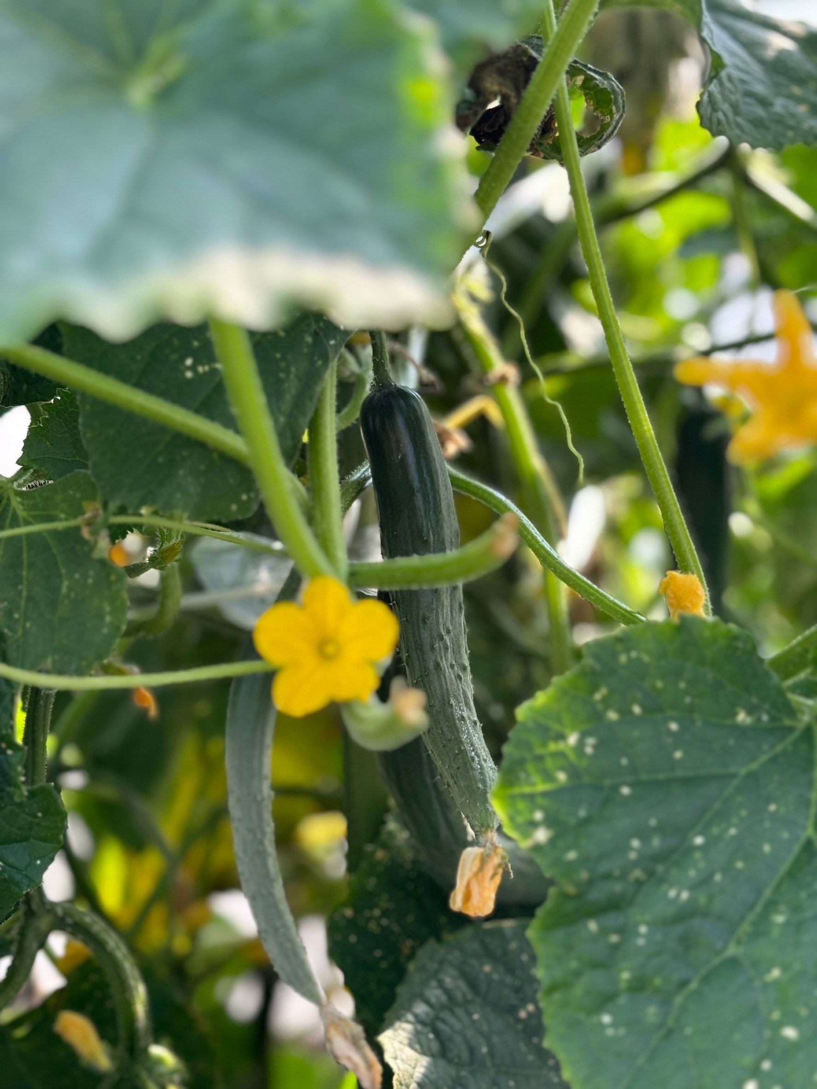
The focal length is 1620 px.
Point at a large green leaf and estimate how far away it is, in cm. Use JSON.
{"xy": [201, 390], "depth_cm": 62.9}
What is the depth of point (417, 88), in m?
0.493
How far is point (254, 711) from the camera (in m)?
0.675
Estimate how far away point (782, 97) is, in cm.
87.5
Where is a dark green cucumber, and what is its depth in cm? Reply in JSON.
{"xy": [429, 608], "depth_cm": 70.0}
